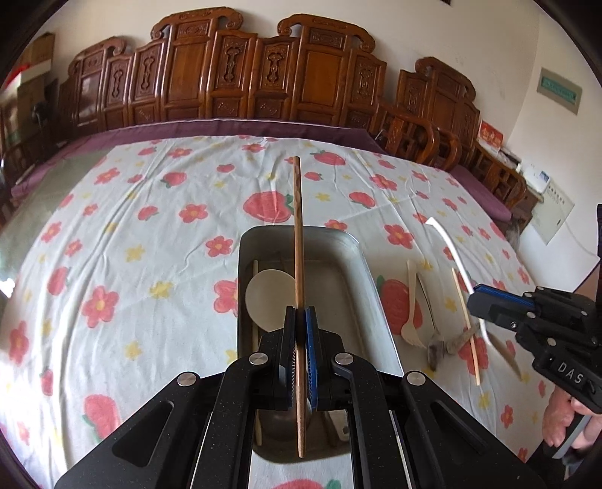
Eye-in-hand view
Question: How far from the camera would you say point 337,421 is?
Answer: 16 cm

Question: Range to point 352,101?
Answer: 101 cm

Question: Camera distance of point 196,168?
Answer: 39 cm

